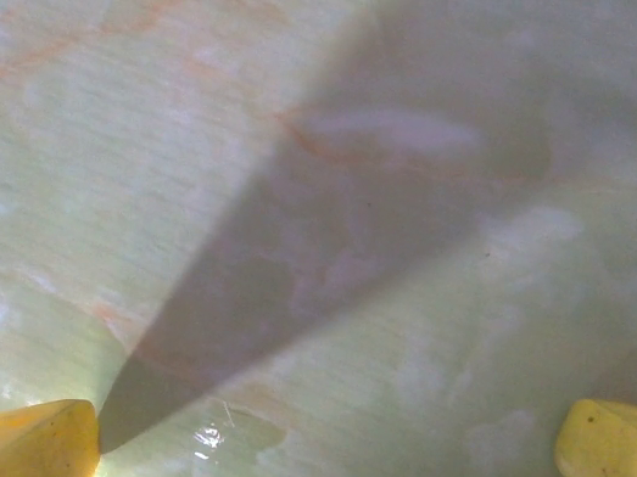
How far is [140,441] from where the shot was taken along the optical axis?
9.5cm

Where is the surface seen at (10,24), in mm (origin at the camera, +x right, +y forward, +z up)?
(-58, 91, 40)

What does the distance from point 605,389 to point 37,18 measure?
12.8 cm

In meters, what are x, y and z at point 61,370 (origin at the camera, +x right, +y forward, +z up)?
(-0.051, 0.095, -0.026)

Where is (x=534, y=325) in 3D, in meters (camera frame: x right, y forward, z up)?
(0.040, 0.088, -0.016)

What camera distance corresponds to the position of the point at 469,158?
0.284 feet

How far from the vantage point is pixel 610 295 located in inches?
3.42

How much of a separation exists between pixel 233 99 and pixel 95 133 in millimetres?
27

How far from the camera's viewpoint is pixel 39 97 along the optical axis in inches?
3.60

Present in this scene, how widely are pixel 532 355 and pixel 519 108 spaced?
46mm

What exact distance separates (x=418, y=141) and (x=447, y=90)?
1.0cm

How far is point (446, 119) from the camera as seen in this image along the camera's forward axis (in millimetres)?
86

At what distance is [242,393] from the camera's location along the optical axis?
9.3 cm

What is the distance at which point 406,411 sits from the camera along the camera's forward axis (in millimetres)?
91

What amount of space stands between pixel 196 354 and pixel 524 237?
6.6cm

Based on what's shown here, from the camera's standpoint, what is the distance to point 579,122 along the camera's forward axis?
0.278ft

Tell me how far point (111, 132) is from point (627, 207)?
9.7 cm

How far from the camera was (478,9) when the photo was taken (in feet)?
0.278
